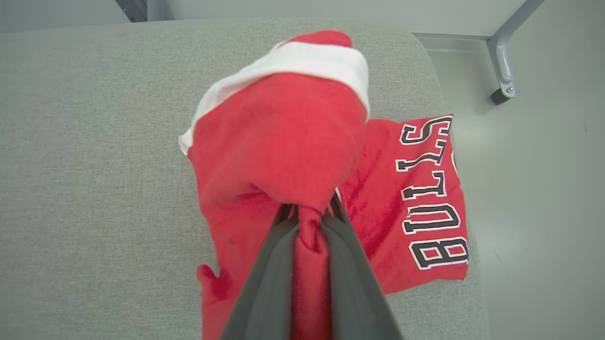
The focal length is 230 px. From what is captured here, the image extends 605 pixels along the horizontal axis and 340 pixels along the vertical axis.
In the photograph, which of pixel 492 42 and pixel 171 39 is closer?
pixel 171 39

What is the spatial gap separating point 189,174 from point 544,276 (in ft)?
2.914

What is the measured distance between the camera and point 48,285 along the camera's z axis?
19.8 centimetres

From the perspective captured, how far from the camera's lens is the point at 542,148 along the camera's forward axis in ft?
2.377

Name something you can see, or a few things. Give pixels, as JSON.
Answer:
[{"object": "red garment", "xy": [278, 136]}]

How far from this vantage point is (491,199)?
0.669m

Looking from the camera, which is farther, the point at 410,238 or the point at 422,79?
the point at 422,79

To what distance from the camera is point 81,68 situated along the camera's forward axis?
263 millimetres

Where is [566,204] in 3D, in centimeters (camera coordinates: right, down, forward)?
(80.7, 10.4, 68.7)

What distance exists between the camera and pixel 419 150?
0.240 meters

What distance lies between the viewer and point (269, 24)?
30.2 centimetres

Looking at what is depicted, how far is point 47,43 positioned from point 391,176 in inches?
17.87

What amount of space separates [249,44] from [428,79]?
22.9cm

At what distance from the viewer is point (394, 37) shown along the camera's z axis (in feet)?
1.045

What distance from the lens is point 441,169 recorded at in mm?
233

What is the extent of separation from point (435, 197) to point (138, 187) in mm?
286

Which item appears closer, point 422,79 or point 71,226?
point 71,226

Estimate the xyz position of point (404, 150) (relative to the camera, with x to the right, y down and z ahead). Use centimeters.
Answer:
(10.3, -2.0, 23.8)
